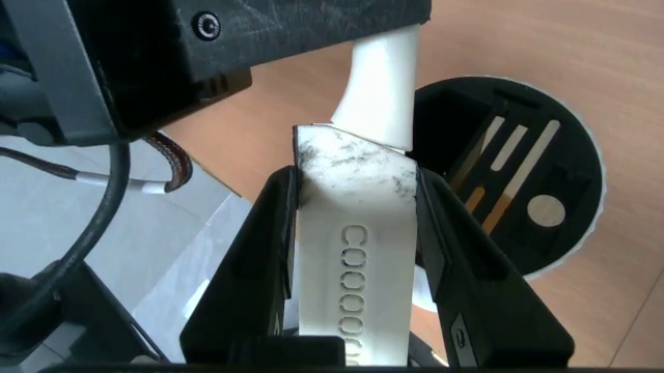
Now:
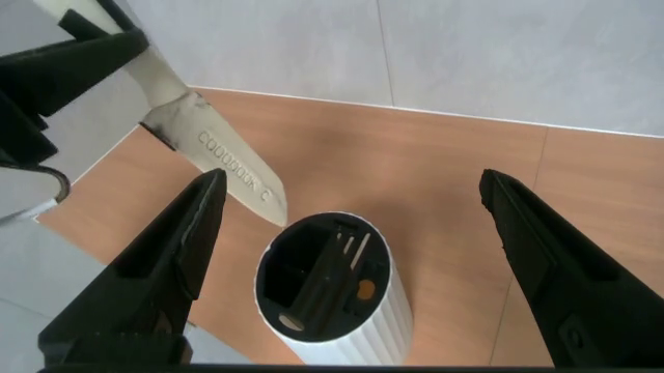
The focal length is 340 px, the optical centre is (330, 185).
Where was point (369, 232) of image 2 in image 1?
[559, 120]
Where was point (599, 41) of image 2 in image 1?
out of view
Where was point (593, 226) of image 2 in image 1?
out of view
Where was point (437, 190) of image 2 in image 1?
[586, 75]
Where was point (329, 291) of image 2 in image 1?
[480, 202]
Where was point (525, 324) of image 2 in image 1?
out of view
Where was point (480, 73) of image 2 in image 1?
out of view
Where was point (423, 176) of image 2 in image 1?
[568, 53]
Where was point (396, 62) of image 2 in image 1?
out of view
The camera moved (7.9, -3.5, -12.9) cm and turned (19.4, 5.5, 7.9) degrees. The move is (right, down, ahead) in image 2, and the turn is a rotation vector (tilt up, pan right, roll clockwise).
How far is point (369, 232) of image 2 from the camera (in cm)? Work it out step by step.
Match in image 1: (559, 120)
Lens distortion: small
With the camera's turn undone = (559, 120) rotated by (-19.4, -5.5, -7.9) degrees = (508, 210)
Shift in x = 508 − 369 = 139 px
Pixels from centre = 508 − 330 = 178 px
Depth = (focal length × move right − pixels from centre × move ahead) / shift = (340 × 7.9 − 178 × (-12.9)) / 139 = (2686 − (-2296.2)) / 139 = 4982.2 / 139 = 35.8 cm
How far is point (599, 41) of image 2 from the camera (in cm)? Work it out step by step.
Match in image 1: out of view, so can't triangulate
Estimated depth ≈ 47.7 cm
